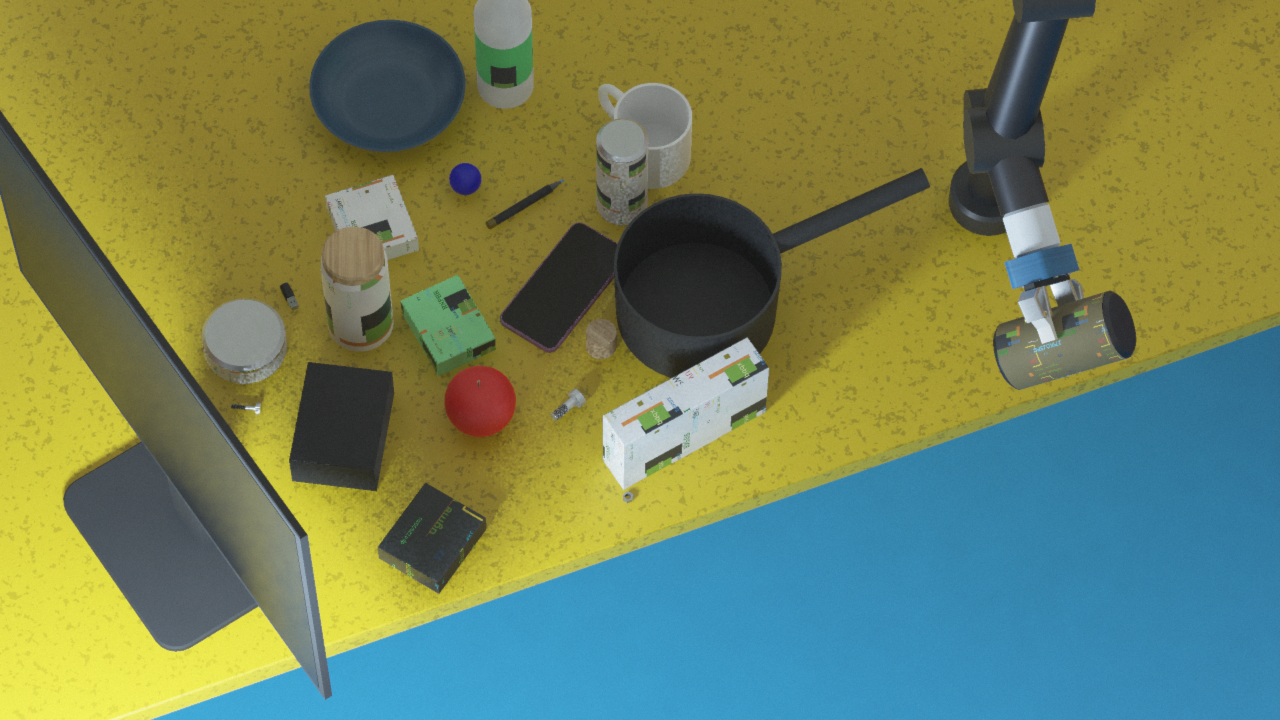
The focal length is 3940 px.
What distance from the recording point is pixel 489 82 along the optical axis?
4.141 m

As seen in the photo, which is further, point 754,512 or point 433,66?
point 754,512

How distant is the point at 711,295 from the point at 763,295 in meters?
0.054

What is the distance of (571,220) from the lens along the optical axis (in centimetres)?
411.3

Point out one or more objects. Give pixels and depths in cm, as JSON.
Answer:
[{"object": "can", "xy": [1075, 346], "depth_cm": 369.3}, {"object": "plug", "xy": [289, 295], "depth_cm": 405.5}]

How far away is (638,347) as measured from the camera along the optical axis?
4.010 metres

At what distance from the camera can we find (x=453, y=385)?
3955mm

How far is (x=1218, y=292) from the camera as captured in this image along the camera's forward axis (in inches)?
160.55

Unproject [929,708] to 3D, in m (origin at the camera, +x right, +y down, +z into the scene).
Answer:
(0.334, 0.402, 4.539)

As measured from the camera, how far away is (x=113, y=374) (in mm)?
3778

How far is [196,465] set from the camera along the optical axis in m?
3.650

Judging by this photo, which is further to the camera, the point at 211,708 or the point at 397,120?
the point at 211,708

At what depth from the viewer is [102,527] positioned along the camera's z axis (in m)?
3.929

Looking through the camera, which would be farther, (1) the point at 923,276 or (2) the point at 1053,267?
(1) the point at 923,276

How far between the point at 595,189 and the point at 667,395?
0.320m

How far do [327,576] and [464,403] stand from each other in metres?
0.220

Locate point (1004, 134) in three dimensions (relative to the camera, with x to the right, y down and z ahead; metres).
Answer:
(0.343, -0.212, 3.704)

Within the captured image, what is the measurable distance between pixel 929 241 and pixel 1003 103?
439mm
